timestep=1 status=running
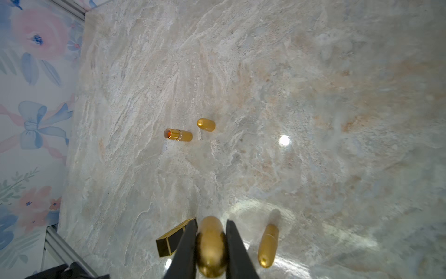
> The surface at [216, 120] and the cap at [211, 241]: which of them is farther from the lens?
Probably the surface at [216, 120].
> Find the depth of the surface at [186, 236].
Roughly 0.079 m.
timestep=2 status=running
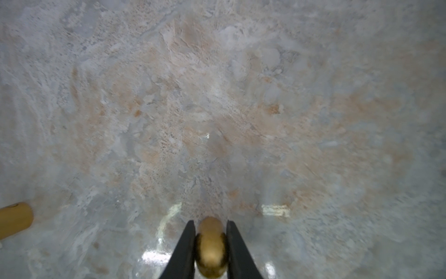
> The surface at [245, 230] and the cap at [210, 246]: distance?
It comes to 0.040 m.
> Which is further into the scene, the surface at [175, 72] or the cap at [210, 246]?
The surface at [175, 72] is further.
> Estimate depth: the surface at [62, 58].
The depth is 0.115 m.
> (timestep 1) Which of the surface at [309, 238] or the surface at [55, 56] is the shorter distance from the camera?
Looks like the surface at [309, 238].
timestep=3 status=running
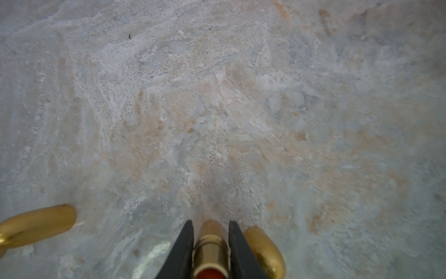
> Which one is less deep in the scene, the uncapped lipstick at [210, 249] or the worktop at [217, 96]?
The uncapped lipstick.
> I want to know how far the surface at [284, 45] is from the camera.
It's 0.152 m away.
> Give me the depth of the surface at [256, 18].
Its depth is about 0.159 m.
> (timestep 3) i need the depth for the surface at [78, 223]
Estimated at 0.118 m.
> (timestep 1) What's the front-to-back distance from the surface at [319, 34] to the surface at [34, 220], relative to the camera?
Approximately 0.308 m.
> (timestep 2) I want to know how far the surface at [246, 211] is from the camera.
Close to 0.106 m.
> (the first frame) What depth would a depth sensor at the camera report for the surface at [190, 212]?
0.291 m from the camera.
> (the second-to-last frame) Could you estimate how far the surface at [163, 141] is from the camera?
Roughly 0.110 m from the viewpoint.
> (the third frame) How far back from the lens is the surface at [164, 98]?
Maybe 0.140 m.
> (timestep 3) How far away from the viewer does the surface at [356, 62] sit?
It's 0.149 m away.
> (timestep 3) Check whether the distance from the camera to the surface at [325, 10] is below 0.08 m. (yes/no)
No.
